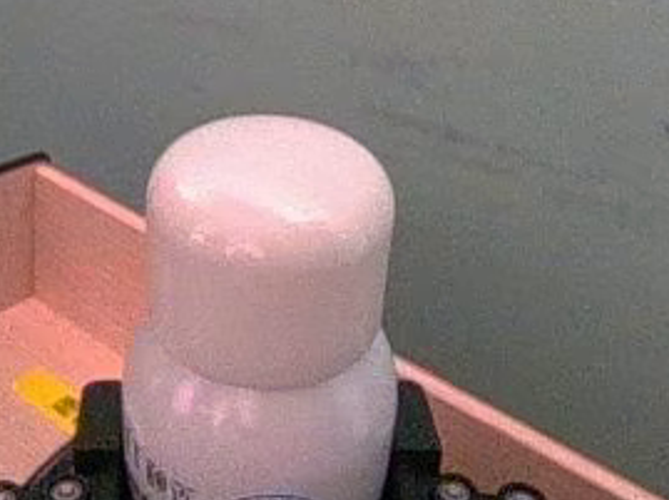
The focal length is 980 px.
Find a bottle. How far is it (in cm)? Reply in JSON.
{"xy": [259, 374], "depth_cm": 12.6}
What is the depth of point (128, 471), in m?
0.14
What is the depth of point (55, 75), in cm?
44.7
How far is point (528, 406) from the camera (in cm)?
33.7
